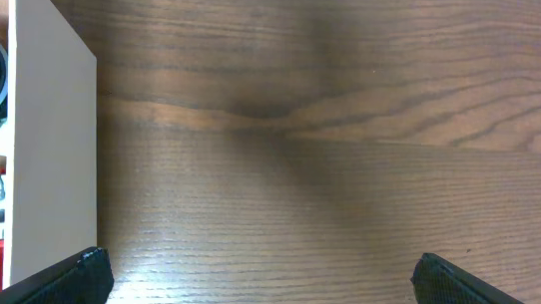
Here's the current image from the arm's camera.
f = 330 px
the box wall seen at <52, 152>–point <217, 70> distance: 13.2 cm.
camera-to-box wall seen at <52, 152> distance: 15.4 cm.
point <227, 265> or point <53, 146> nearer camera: Point <53, 146>.
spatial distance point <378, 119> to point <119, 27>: 21.6 cm.
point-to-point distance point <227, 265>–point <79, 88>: 15.4 cm.
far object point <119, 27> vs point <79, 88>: Point <119, 27>.
